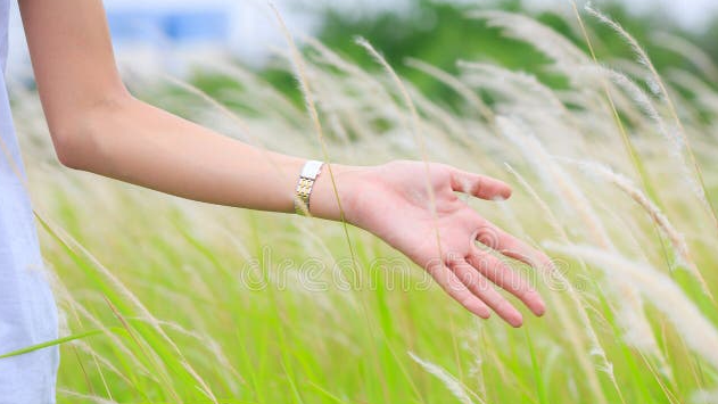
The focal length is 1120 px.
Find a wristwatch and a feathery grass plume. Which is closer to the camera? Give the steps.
Wristwatch: at (306, 186), depth ≈ 86.1 cm
Feathery grass plume: at (594, 229), depth ≈ 73.5 cm
Compare the depths: 73.5 < 86.1
Answer: feathery grass plume
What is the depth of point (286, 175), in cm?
85.3
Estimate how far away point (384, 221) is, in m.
0.837
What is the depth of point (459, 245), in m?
0.819
